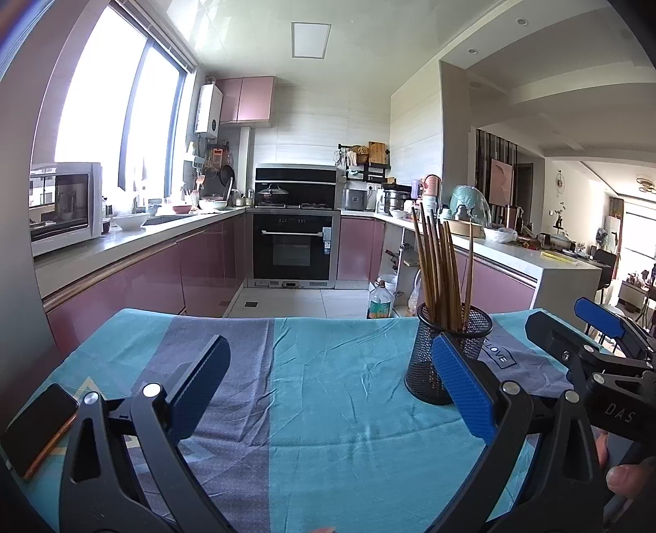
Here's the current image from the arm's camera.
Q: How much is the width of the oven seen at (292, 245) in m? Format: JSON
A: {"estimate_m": 0.84}
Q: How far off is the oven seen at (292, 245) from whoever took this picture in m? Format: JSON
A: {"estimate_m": 2.27}
